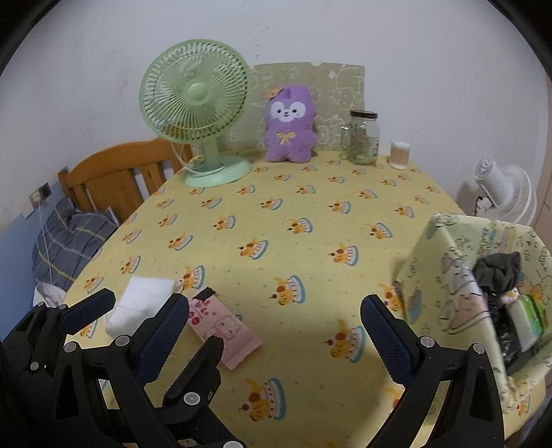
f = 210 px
closest to lens, the spot at 128,206 or the spot at 411,114:
The spot at 411,114
closest to lens, the spot at 120,233 or the spot at 293,101:
The spot at 120,233
the spot at 273,59 z distance from camera:
17.2 inches
